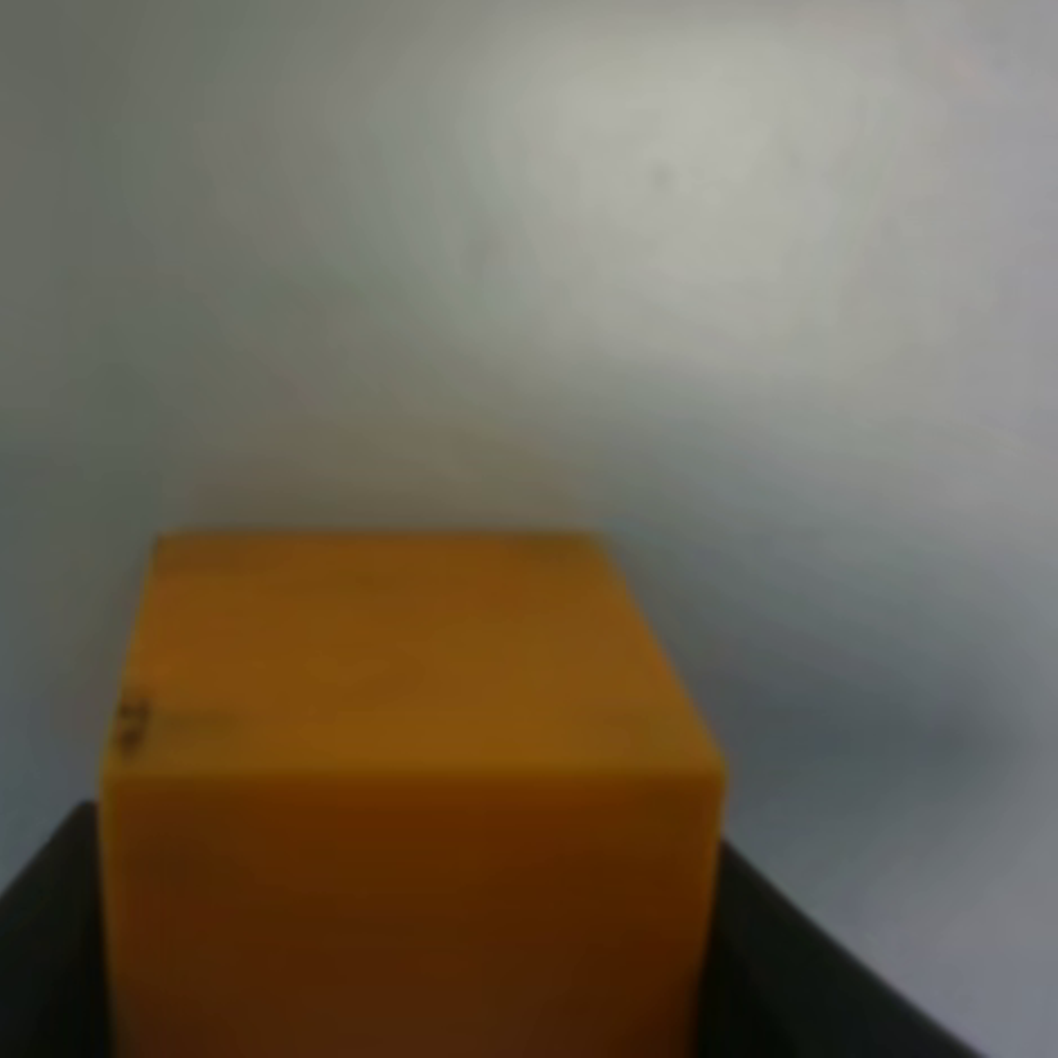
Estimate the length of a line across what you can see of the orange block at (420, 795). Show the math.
Actual span ≈ 4.3 cm
Edge pixels: (100, 795), (721, 795)
Span in pixels = 721 − 100 = 621 px
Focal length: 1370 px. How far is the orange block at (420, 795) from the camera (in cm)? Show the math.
Distance = focal length × actual span / span in pixels = 1370 × 4.3 / 621 = 9.5 cm
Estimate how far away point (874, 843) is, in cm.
14.4
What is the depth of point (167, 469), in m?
0.13
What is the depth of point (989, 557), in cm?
13.1
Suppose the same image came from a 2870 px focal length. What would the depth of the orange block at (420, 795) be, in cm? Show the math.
Distance = focal length × actual span / span in pixels = 2870 × 4.3 / 621 = 19.9 cm
